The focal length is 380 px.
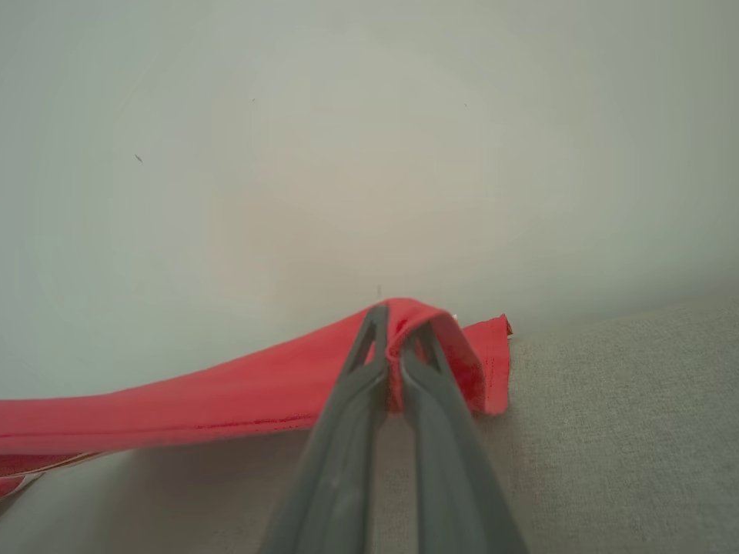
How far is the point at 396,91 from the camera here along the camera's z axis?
1.129ft

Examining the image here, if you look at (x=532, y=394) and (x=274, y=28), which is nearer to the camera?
(x=532, y=394)

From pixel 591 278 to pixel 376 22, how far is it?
12.19 inches

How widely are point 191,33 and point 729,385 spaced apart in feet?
1.669

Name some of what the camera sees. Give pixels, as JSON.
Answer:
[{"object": "garment", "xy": [224, 400]}]

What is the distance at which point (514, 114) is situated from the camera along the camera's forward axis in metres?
0.324

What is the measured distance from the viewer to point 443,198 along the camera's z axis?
375 mm

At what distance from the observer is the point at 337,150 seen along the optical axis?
385 mm

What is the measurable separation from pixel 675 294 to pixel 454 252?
0.755 ft

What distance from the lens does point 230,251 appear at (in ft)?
1.585

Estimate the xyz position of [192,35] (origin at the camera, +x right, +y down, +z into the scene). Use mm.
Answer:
(-162, -223, 377)

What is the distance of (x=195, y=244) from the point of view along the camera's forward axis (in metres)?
0.493

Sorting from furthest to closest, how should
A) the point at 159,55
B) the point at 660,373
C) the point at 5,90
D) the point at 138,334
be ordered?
the point at 138,334 > the point at 5,90 > the point at 159,55 > the point at 660,373

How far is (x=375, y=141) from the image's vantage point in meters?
0.370

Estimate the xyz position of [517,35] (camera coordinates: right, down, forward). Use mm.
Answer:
(118, -192, 298)

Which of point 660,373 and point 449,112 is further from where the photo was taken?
point 449,112

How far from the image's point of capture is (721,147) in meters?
0.284

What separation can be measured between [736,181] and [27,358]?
1.090m
